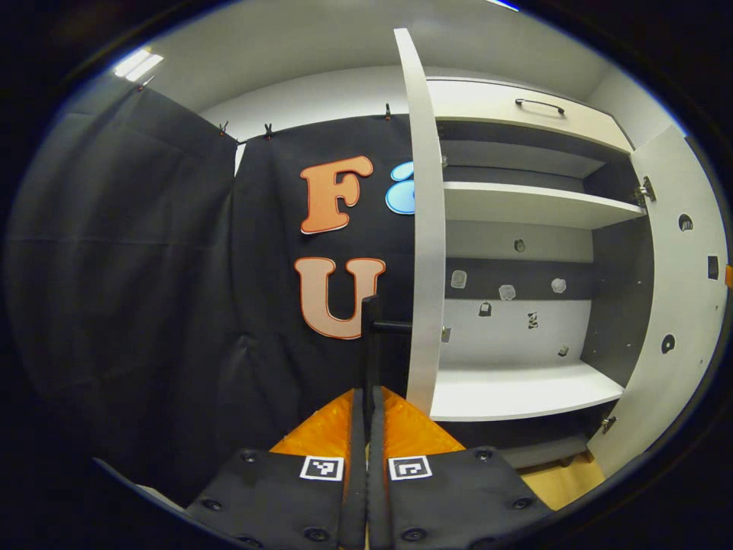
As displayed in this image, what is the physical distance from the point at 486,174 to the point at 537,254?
117mm

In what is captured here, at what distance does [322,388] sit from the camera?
0.448 meters

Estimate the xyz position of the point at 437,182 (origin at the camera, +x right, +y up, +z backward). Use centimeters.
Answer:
(4.2, 6.2, -13.0)

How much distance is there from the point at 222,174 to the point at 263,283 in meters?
0.252

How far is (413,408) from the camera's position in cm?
10.8

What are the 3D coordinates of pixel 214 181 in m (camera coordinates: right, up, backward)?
(-0.275, 0.194, -0.350)

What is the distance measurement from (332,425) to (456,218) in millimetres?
235

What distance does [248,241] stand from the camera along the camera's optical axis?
0.393 meters

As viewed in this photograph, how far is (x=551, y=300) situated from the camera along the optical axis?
8.85 inches

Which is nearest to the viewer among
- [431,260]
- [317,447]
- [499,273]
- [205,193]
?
[317,447]

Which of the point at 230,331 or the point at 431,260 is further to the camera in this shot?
the point at 230,331

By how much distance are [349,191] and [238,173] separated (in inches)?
9.27

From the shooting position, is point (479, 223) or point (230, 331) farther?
point (230, 331)

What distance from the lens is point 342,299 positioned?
0.411m

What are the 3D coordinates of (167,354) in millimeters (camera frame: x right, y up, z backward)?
(-294, -131, -253)

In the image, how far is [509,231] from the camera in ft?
0.774

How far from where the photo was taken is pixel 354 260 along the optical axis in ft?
1.296

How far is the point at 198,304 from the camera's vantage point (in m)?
0.314

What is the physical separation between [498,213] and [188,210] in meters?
0.426

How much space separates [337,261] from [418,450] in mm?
359

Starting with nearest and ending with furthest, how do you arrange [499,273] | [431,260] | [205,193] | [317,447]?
[317,447] → [431,260] → [499,273] → [205,193]

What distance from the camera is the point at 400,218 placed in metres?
0.375

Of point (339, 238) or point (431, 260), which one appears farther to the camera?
point (339, 238)
